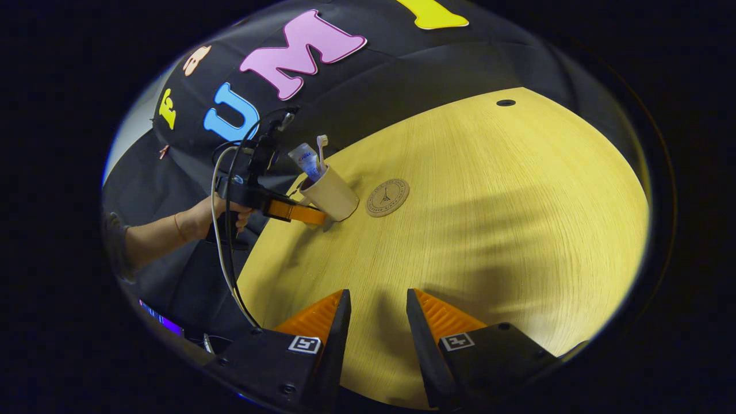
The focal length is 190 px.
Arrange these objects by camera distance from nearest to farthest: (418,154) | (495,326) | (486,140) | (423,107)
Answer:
(495,326) → (486,140) → (418,154) → (423,107)

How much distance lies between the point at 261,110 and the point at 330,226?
22.41 inches

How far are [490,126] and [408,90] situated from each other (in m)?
0.292

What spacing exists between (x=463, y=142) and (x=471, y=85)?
305 millimetres

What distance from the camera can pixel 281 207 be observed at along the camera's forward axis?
0.292m

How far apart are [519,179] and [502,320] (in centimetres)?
18.8

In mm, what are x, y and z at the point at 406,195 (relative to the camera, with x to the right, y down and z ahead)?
(60, -33, 299)

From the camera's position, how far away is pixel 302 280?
1.061ft

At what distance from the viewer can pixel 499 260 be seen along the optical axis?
14.5cm

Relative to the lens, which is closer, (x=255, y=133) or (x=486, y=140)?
(x=486, y=140)

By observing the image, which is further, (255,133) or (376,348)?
(255,133)

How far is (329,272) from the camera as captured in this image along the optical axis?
29.2 centimetres

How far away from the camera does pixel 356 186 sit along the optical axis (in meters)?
0.428

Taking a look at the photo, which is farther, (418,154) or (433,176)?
(418,154)

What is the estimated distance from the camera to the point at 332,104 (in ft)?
1.626

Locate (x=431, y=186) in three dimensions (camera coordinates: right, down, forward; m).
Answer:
(0.096, -0.046, 0.276)

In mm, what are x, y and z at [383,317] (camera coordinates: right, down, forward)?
(16, 137, 183)

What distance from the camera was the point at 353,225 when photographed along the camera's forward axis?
33.8 cm

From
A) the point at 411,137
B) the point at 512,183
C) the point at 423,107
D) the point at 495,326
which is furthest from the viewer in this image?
the point at 423,107

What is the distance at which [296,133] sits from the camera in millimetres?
612

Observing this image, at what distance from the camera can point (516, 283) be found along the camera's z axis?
119mm

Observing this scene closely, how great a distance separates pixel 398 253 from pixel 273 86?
662 mm

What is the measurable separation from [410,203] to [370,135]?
0.442m
